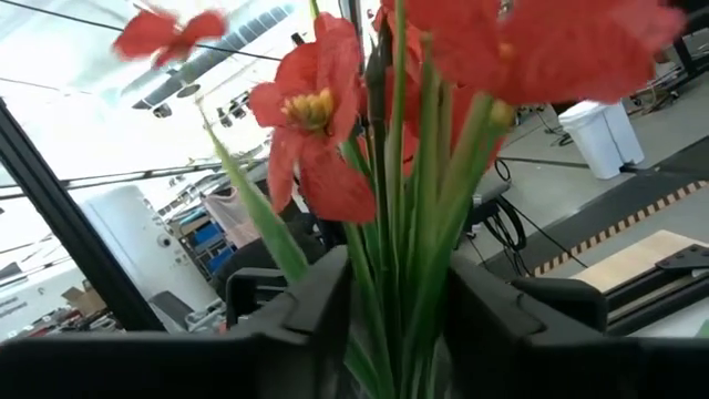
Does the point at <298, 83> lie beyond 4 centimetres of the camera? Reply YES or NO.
YES
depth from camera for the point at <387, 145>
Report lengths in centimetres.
Somewhere near 9.6 centimetres.
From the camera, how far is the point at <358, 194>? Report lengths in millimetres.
Maybe 94 millimetres.
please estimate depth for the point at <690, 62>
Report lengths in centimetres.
It's roughly 415.9 centimetres from the lens.
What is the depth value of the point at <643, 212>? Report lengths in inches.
91.1 inches.
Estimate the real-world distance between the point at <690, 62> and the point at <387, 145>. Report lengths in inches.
Just about 230.2 inches.
